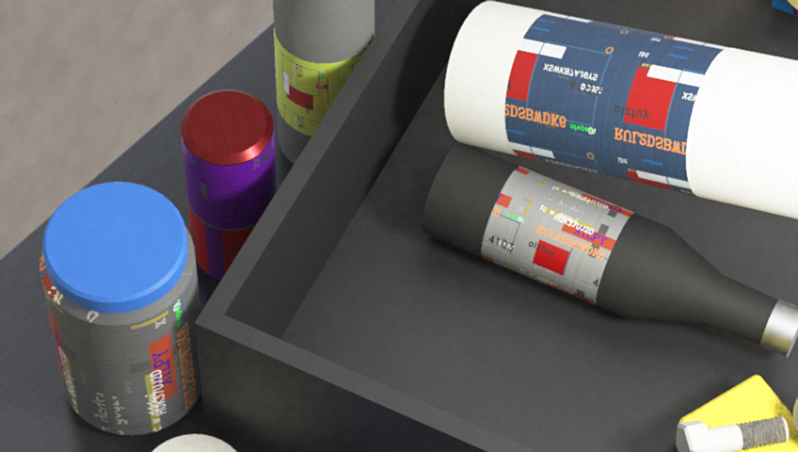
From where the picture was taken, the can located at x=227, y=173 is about 136 cm away.
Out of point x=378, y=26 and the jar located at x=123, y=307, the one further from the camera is point x=378, y=26.
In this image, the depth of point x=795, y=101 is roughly 133 cm.
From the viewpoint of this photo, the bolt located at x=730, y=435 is 135 cm away.
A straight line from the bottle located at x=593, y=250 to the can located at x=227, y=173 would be 22 cm long.
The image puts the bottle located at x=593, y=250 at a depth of 141 cm.
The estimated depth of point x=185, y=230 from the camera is 131 cm.
